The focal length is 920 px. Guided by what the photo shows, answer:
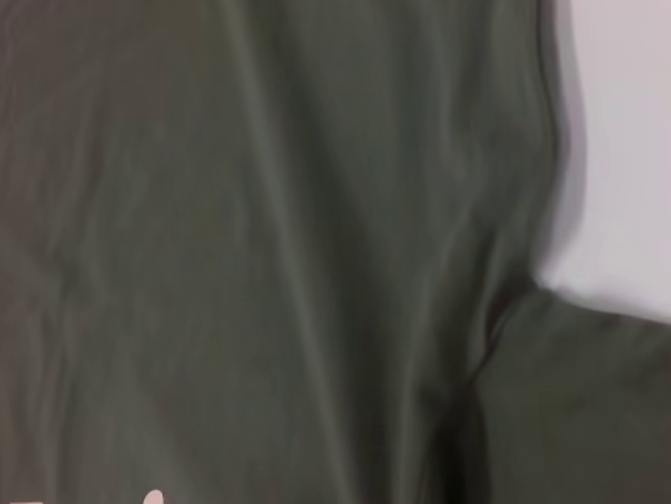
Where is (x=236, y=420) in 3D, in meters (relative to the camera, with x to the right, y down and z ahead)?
(-0.036, 0.061, 0.336)

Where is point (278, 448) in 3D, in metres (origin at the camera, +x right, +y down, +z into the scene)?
(-0.020, 0.067, 0.316)

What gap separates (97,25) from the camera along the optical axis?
513 mm

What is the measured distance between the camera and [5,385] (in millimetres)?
447

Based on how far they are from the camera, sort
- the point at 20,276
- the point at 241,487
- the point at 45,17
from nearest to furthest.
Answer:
the point at 241,487
the point at 20,276
the point at 45,17

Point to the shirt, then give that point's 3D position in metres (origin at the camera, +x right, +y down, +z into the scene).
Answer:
(183, 232), at (-0.065, -0.008, 0.399)

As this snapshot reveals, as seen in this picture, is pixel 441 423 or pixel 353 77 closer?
pixel 441 423

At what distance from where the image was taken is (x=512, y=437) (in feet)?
0.862

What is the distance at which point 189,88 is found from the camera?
433mm

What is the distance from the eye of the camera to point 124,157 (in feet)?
1.472

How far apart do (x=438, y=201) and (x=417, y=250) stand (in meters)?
0.018

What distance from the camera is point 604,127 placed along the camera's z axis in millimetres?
281

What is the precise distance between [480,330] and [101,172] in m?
0.244

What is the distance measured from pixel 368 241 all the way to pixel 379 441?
7.2 cm

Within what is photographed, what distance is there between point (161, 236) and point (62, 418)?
0.296 feet

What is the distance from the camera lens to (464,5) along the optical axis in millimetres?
335

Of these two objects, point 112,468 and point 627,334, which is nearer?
point 627,334

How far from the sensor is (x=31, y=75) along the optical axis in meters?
0.543
